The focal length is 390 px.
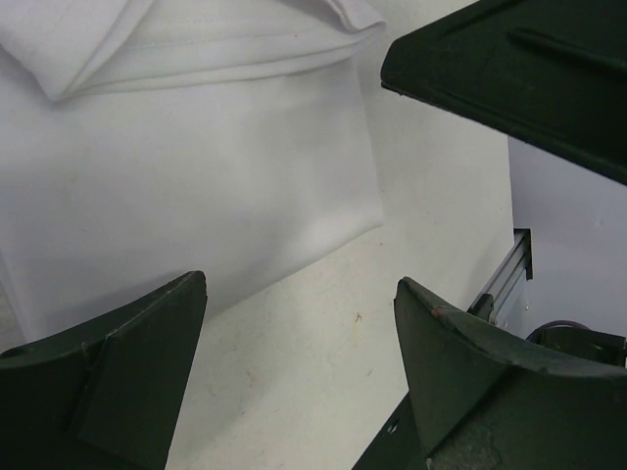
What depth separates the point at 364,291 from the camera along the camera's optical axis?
0.949ft

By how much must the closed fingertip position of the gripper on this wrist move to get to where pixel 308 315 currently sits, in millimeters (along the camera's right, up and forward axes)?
(3, -31, 93)

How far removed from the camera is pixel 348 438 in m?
0.281

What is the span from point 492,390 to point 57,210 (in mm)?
145

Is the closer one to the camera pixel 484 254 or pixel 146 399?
pixel 146 399

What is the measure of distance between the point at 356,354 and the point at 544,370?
0.232 metres

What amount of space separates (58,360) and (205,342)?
0.403ft

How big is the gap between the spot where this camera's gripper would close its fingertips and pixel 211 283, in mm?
56

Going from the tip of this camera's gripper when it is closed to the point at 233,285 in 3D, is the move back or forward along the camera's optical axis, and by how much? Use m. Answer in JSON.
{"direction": "forward", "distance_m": 0.047}

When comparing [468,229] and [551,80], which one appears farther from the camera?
[468,229]

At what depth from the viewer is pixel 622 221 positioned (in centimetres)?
56.1

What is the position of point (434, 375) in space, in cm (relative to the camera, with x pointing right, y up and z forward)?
(3.2, -3.5, 9.9)

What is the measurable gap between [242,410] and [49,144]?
0.154 metres

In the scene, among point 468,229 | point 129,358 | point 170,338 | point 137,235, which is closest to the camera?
point 129,358

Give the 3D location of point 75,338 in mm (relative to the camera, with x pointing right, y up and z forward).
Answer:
(-52, -22, 83)

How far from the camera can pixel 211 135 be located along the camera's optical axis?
182 millimetres

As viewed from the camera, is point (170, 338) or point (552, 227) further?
point (552, 227)

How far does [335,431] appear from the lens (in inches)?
10.59

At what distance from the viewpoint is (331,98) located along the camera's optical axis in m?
0.249

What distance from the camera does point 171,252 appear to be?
17.0cm

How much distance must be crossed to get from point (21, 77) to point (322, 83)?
16.1 cm

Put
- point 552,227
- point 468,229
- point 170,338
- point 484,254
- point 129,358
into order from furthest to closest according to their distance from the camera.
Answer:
point 552,227 > point 484,254 > point 468,229 > point 170,338 > point 129,358

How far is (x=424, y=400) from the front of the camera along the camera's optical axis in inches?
4.20

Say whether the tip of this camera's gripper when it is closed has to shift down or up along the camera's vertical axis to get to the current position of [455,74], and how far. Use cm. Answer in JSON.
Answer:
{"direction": "up", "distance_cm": 6.2}

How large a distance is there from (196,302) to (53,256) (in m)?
0.054

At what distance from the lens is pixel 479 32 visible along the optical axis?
103 mm

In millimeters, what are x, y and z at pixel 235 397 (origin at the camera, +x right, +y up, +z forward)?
(-40, -83, 202)
